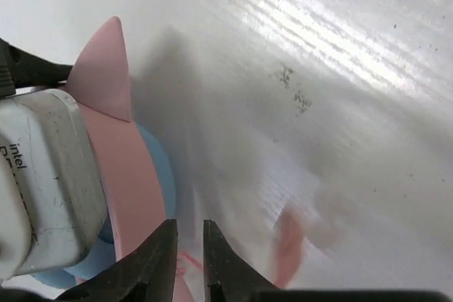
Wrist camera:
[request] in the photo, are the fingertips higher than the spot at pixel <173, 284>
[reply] Yes.
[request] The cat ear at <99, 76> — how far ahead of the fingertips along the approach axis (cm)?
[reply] The gripper's remaining advance to be level with the cat ear at <99, 76> is 8 cm.
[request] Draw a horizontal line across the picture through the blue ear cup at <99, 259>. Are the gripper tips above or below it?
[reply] The gripper tips appear above the blue ear cup at <99, 259> in the picture.
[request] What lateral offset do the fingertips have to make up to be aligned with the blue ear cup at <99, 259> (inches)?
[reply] The side-to-side move that centers the gripper on the blue ear cup at <99, 259> is 2 in left.
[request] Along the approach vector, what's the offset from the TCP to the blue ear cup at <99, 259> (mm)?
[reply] Looking down the gripper's axis, the fingertips are behind the blue ear cup at <99, 259> by 7 mm.
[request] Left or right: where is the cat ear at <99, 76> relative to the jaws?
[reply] Relative to the end effector, the cat ear at <99, 76> falls on the left.
